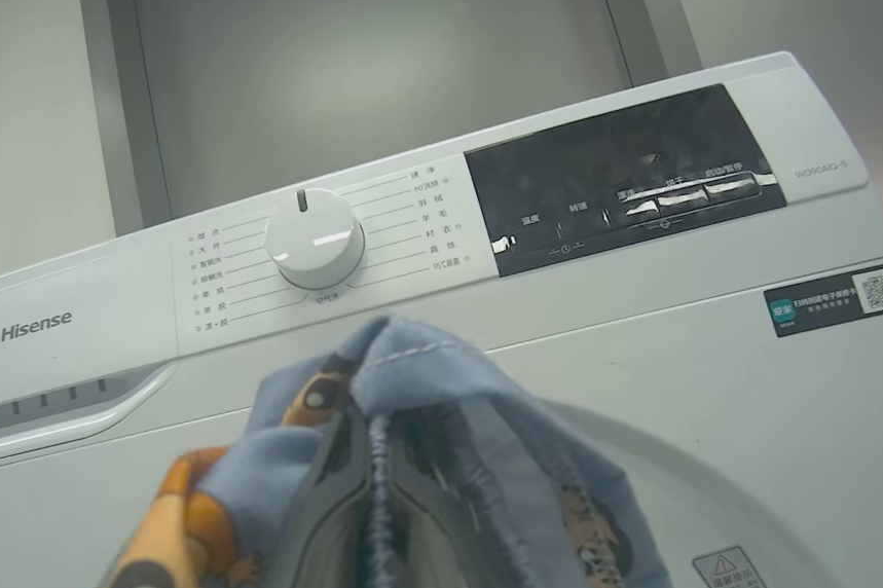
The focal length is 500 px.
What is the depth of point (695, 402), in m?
0.257
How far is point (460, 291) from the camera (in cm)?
28.8
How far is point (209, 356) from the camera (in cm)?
30.7
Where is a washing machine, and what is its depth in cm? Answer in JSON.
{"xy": [741, 289], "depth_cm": 26.6}
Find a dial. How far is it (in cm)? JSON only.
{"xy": [311, 232], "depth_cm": 28.9}
